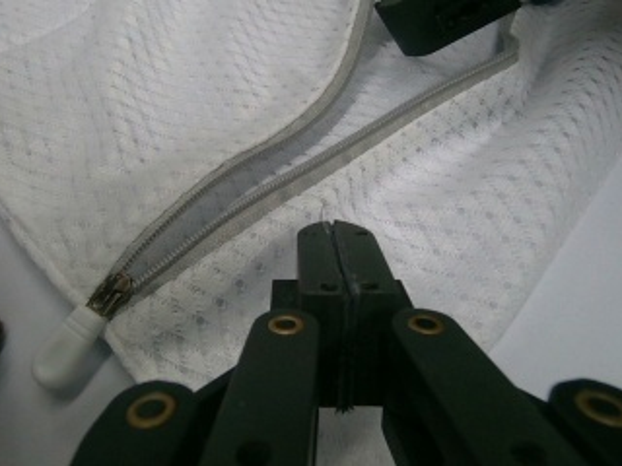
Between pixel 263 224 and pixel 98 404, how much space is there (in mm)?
58

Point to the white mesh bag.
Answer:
(168, 107)

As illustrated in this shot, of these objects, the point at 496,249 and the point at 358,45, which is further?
the point at 358,45

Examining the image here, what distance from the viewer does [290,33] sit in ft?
0.534

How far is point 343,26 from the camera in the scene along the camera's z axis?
0.164 meters

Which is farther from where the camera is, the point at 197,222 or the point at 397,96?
the point at 397,96

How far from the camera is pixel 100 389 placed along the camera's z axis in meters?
0.095

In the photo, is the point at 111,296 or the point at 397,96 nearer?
the point at 111,296

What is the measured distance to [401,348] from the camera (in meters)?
0.069

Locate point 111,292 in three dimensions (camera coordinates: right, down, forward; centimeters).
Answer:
(-4.9, 1.4, 10.0)

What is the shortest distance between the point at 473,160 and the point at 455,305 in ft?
0.160

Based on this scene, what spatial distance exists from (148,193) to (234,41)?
0.074 metres

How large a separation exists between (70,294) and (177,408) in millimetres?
64

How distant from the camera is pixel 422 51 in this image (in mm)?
146

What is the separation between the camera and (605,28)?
0.158 m

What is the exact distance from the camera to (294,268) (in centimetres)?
9.8

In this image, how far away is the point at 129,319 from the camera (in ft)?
0.329

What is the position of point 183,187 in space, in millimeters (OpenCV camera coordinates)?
(-37, -13, 122)
